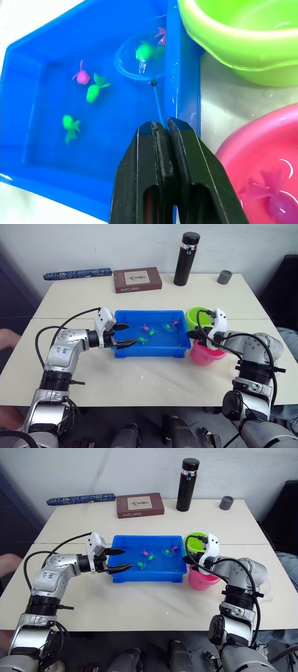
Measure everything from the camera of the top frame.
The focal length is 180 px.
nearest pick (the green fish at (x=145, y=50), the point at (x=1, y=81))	green fish at (x=145, y=50)
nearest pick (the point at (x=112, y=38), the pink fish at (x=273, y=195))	pink fish at (x=273, y=195)
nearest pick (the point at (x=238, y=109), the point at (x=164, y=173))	point at (x=164, y=173)
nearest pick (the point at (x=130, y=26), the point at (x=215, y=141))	point at (x=215, y=141)
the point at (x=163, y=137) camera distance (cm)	7
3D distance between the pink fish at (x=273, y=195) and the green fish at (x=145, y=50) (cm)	16
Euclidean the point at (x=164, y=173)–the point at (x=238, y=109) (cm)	12
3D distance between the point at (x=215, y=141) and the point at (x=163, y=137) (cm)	10
